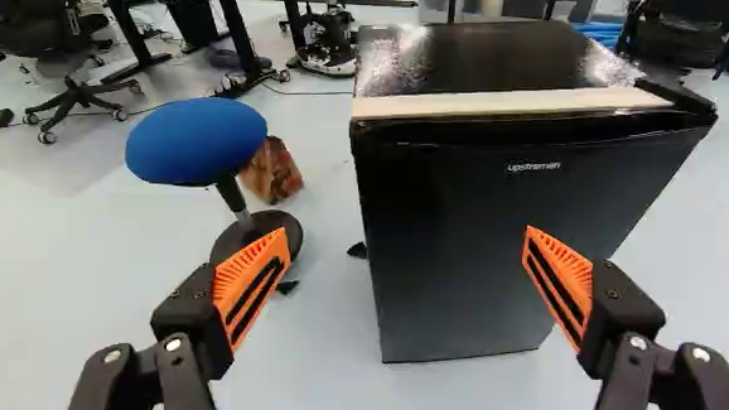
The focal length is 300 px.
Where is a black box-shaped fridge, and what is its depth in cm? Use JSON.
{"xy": [478, 222], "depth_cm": 46.2}
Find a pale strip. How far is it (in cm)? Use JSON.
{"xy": [517, 101], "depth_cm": 38.6}
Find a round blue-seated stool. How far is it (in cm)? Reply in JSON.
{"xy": [196, 143], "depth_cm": 65.7}
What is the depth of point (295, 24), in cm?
225.9
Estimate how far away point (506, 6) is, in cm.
294.3
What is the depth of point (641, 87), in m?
0.428
